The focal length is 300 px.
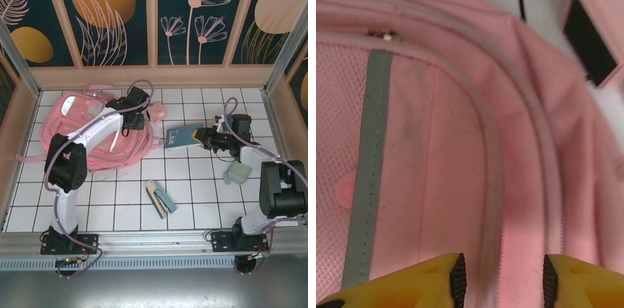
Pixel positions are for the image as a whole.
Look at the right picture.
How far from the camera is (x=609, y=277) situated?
2.81 inches

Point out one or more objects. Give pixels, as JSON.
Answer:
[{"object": "pale grey strip", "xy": [372, 165]}]

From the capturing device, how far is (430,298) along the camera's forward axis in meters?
0.066

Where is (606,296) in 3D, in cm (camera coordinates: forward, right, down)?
(6.9, 3.3, 3.4)

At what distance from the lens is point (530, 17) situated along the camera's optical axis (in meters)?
0.209

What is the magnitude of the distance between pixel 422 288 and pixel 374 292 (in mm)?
10

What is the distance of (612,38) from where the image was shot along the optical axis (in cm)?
14.8

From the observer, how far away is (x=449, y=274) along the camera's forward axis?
7.8cm

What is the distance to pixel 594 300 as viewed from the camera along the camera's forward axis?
0.066 metres

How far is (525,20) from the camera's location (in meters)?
0.210

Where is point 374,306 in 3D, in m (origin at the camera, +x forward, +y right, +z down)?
(0.068, -0.021, 0.034)

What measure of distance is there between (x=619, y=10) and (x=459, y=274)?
0.479 ft

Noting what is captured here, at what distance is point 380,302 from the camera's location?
0.070 meters
